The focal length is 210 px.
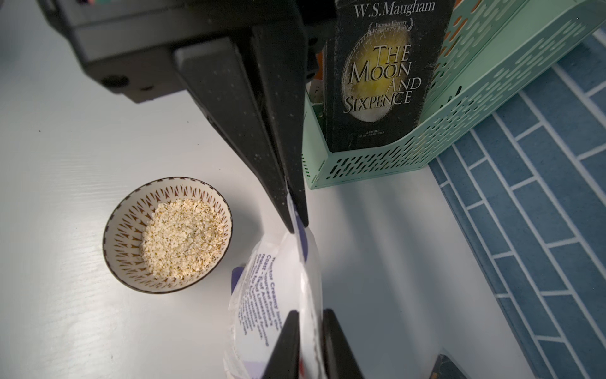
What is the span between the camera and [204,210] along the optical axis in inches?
10.11

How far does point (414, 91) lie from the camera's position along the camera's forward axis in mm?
298

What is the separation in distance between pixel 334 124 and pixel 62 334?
0.371 metres

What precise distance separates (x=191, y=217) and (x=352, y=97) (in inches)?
9.62

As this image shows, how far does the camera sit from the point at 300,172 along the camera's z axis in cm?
9.4

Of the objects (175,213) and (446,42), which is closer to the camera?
(175,213)

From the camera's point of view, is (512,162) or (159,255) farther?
(512,162)

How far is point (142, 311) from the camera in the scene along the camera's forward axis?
23.4 centimetres

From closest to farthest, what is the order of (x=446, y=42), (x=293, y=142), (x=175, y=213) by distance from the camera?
1. (x=293, y=142)
2. (x=175, y=213)
3. (x=446, y=42)

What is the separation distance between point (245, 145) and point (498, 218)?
0.464 metres

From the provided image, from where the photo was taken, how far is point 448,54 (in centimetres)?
31.4

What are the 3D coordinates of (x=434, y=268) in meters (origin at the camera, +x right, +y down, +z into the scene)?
(0.221, 0.116, 0.366)

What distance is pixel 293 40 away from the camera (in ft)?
0.243

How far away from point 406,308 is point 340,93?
304 mm

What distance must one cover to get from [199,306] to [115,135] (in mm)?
254

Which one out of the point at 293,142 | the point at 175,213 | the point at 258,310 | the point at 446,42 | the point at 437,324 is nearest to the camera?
the point at 293,142

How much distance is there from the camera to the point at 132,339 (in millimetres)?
223

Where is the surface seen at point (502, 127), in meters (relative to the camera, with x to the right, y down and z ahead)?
(0.328, -0.108, 0.355)

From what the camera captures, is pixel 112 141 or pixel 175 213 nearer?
pixel 175 213

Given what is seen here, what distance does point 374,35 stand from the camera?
238 millimetres

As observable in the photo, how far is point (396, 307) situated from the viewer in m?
0.317

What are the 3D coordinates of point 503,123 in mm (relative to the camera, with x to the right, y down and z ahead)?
(327, -112, 353)

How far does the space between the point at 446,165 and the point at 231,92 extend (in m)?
0.497
